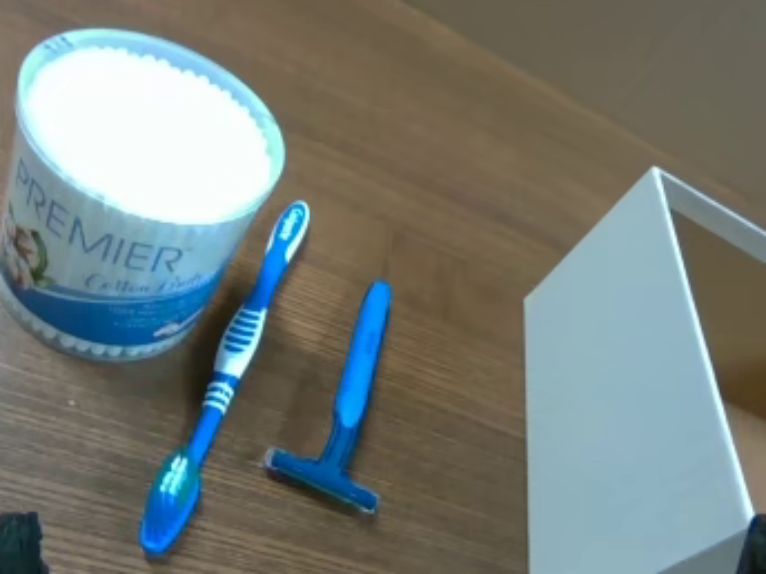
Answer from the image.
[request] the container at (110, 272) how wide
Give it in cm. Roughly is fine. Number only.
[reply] 7
